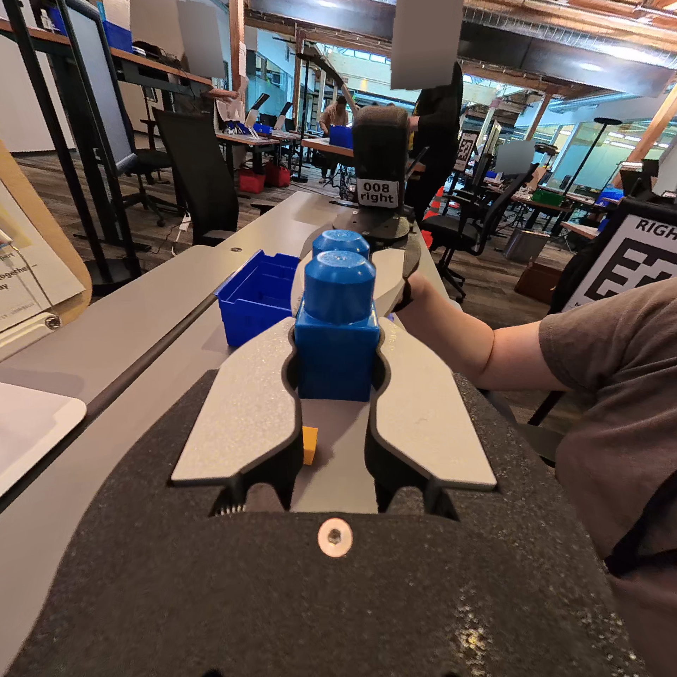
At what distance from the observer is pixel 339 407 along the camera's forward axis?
0.418 meters

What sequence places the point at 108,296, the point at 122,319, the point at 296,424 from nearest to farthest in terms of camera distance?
the point at 296,424 < the point at 122,319 < the point at 108,296

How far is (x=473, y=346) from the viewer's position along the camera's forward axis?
418mm

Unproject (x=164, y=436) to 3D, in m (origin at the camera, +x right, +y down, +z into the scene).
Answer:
(-0.043, 0.024, 0.071)

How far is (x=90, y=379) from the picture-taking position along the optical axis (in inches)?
14.98

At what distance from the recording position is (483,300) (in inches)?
103.68

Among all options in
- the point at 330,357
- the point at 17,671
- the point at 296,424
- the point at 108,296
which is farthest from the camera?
the point at 108,296

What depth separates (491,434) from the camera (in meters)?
0.073

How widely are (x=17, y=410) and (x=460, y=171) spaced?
3.013m

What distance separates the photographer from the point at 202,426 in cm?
7.3

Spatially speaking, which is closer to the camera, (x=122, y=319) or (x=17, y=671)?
(x=17, y=671)

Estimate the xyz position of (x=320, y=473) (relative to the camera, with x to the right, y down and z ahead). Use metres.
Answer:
(-0.021, 0.158, 0.334)

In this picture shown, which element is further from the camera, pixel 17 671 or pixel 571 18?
pixel 571 18

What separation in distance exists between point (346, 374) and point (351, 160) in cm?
195.0

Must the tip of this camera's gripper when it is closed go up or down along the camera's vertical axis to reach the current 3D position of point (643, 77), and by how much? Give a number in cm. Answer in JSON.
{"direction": "up", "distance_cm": 408.2}

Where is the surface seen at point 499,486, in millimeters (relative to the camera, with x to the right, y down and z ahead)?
(35, 32, 62)

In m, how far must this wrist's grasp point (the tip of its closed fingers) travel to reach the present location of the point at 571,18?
6.512

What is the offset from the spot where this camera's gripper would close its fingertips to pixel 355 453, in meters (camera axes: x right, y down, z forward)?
(0.022, 0.155, 0.218)

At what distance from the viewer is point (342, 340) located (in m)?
0.108

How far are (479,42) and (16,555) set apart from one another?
676.1cm

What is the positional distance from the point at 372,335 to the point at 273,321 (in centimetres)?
34.5

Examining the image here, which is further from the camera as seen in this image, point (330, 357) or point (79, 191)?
point (79, 191)

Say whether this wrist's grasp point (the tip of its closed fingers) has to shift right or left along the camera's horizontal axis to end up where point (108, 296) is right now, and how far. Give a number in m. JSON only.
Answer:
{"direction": "left", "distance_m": 0.432}

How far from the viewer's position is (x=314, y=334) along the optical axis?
0.107 m

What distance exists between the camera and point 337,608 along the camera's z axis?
42mm

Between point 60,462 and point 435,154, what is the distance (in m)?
2.234
